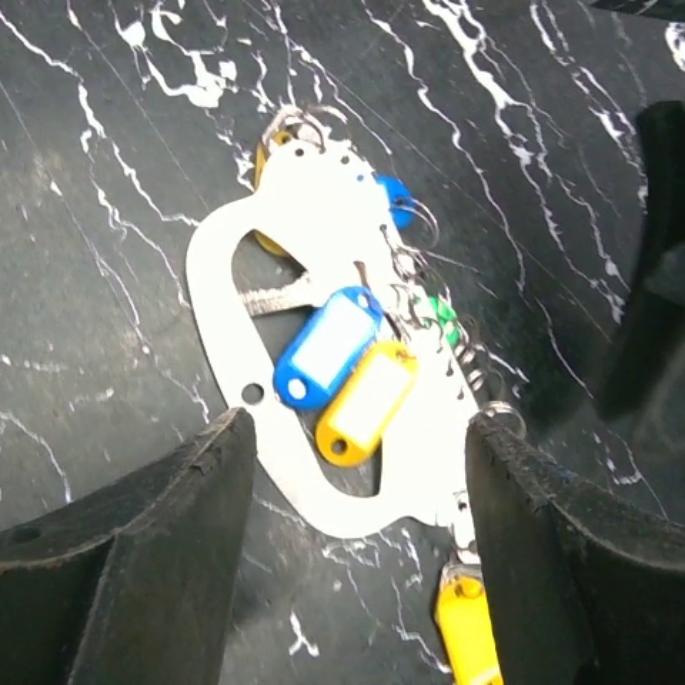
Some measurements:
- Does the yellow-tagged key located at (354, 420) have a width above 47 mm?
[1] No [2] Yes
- [1]
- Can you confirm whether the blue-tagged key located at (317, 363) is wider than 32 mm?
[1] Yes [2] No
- [2]
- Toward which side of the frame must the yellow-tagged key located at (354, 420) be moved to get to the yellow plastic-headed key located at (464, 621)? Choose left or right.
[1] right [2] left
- [1]
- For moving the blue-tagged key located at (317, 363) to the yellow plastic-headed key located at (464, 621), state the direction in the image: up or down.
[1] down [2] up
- [1]
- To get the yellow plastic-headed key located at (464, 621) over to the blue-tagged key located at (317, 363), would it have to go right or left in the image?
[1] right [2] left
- [2]
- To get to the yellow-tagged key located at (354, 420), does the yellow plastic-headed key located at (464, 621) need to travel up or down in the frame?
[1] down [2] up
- [2]
